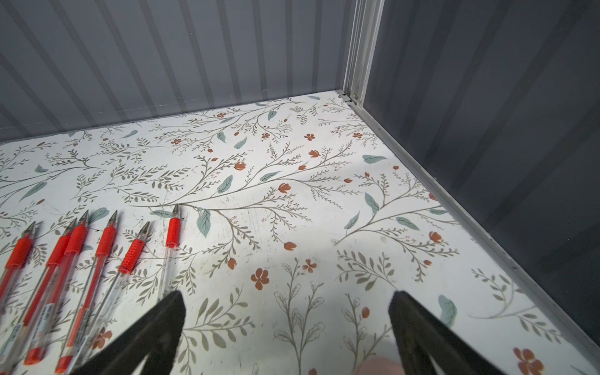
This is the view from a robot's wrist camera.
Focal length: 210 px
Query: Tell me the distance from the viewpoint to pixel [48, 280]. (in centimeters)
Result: It's 19.0 cm away.
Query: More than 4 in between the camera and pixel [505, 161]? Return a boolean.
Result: True
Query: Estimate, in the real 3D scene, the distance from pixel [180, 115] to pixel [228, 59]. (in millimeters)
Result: My estimate is 134 mm.
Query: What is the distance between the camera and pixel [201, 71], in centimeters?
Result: Maybe 39.7 cm.
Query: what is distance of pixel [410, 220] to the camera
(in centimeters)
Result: That's 22.6 cm.
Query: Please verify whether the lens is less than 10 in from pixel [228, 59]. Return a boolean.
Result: False
